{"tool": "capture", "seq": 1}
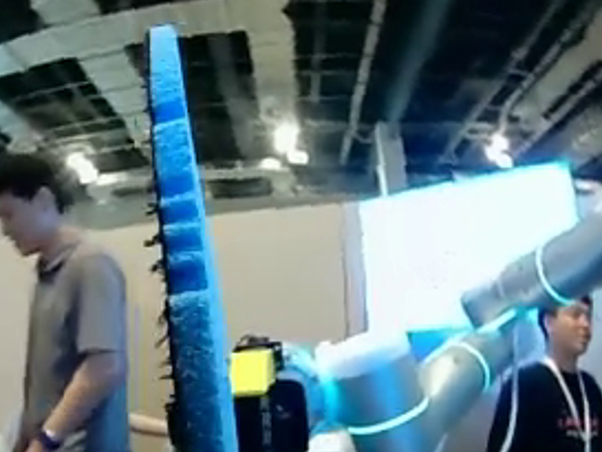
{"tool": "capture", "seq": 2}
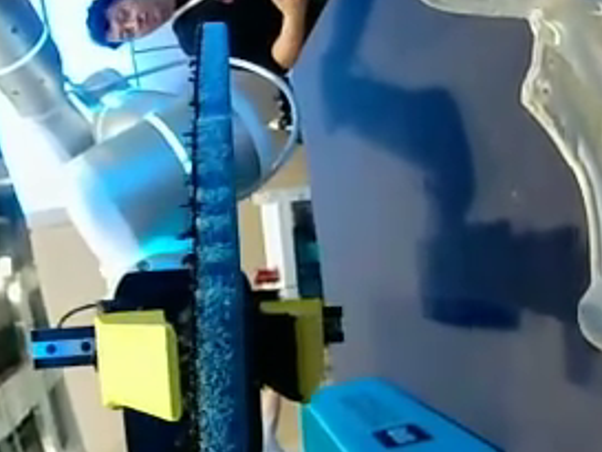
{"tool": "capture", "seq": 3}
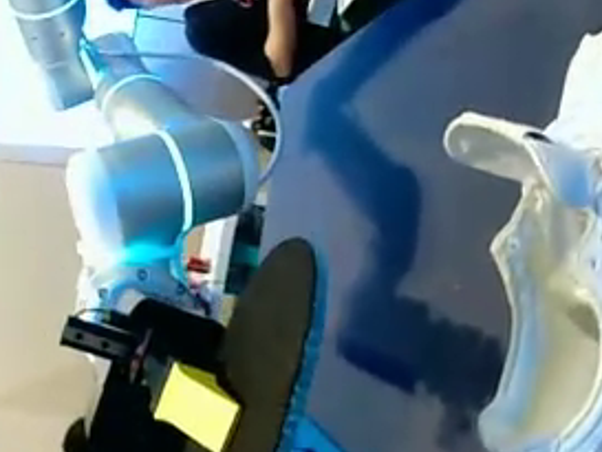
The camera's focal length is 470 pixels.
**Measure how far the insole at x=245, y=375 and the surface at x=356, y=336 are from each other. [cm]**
Approximately 46 centimeters.

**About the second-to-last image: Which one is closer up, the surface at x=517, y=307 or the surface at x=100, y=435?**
The surface at x=517, y=307.

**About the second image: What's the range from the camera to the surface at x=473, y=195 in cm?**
Approximately 44 centimeters.

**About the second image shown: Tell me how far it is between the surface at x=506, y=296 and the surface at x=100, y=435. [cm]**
Approximately 265 centimeters.

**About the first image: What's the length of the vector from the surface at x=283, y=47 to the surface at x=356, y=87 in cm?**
Approximately 123 centimeters.

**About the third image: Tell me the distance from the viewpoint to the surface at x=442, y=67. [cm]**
Approximately 52 centimeters.

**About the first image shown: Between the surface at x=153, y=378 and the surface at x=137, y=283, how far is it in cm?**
Approximately 58 centimeters.

